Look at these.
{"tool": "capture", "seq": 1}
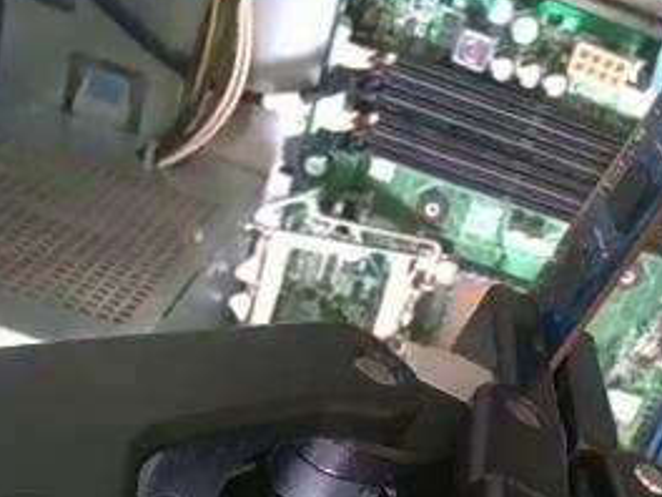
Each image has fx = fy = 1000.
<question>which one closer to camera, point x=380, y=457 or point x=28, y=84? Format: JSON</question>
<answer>{"result": "point x=380, y=457"}</answer>
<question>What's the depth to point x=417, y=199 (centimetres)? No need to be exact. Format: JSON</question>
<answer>{"result_cm": 36}</answer>
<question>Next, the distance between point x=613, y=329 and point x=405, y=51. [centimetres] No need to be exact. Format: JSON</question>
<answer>{"result_cm": 13}</answer>
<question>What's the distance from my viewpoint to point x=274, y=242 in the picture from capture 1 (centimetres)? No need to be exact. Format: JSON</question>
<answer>{"result_cm": 35}</answer>
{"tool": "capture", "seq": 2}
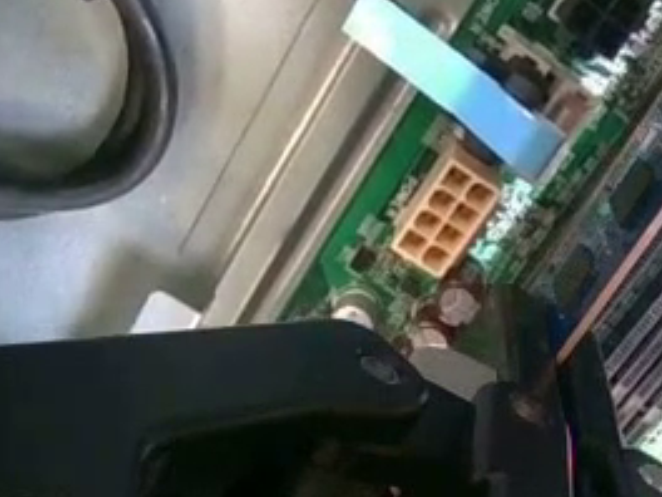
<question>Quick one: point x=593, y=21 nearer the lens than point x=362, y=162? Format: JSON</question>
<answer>{"result": true}</answer>
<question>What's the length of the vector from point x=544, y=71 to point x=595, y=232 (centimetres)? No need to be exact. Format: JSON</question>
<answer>{"result_cm": 3}</answer>
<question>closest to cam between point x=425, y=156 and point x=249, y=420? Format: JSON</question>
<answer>{"result": "point x=249, y=420"}</answer>
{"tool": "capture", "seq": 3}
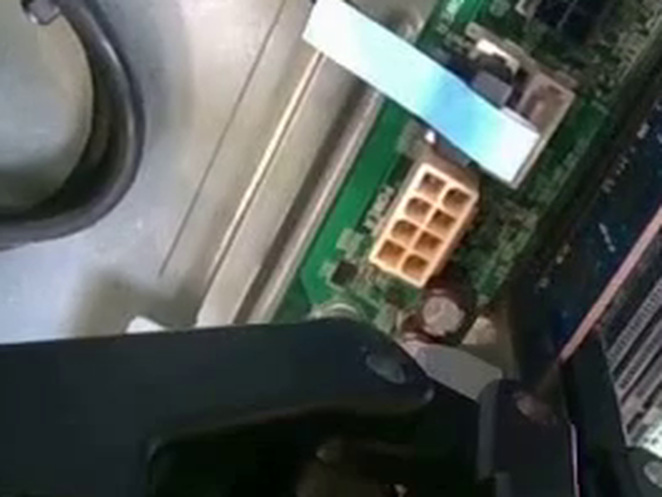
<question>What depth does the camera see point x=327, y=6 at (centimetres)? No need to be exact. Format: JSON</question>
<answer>{"result_cm": 14}</answer>
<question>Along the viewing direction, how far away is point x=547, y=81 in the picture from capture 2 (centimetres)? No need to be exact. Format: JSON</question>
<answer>{"result_cm": 15}</answer>
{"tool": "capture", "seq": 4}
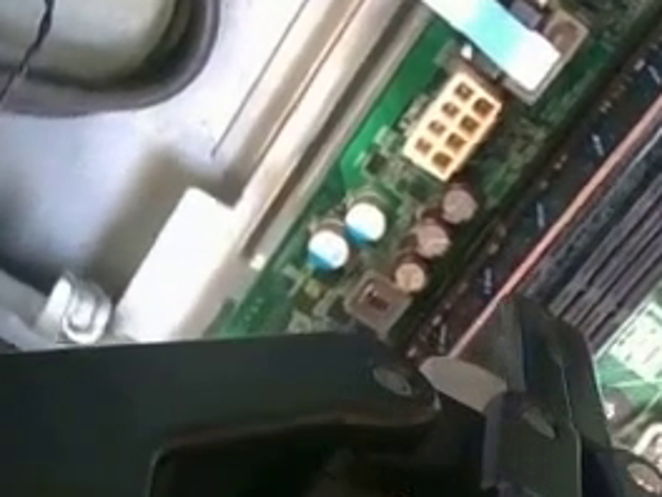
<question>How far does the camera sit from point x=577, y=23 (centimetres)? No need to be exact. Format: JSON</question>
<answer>{"result_cm": 18}</answer>
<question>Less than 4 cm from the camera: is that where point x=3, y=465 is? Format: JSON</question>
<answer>{"result": false}</answer>
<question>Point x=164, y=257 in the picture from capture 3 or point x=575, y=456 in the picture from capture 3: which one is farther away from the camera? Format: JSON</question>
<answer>{"result": "point x=164, y=257 in the picture from capture 3"}</answer>
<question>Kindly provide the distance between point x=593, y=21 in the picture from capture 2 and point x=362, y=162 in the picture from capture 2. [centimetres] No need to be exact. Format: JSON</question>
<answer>{"result_cm": 5}</answer>
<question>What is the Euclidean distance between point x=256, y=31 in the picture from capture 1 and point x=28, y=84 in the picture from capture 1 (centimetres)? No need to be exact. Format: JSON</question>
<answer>{"result_cm": 8}</answer>
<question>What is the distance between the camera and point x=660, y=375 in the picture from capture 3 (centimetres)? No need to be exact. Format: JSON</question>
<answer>{"result_cm": 16}</answer>
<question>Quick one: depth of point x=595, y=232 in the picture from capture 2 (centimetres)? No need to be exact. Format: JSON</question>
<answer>{"result_cm": 16}</answer>
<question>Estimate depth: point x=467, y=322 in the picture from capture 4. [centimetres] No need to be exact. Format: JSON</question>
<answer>{"result_cm": 18}</answer>
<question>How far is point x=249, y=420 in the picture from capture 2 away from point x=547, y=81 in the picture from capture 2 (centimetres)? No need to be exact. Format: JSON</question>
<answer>{"result_cm": 8}</answer>
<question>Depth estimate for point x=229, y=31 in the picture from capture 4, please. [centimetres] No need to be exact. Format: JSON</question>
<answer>{"result_cm": 21}</answer>
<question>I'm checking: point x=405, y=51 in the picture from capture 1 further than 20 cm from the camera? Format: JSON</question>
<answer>{"result": true}</answer>
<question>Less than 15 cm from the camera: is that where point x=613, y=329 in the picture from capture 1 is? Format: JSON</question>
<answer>{"result": false}</answer>
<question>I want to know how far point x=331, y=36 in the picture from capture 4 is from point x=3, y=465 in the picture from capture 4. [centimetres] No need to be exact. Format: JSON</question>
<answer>{"result_cm": 15}</answer>
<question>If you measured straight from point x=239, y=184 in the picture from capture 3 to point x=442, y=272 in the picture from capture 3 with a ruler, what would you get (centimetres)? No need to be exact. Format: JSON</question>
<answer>{"result_cm": 4}</answer>
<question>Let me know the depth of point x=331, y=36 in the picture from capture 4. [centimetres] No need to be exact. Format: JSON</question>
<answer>{"result_cm": 21}</answer>
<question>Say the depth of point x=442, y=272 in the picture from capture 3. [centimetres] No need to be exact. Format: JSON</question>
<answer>{"result_cm": 16}</answer>
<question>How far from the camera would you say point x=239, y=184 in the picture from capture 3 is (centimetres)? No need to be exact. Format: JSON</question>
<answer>{"result_cm": 18}</answer>
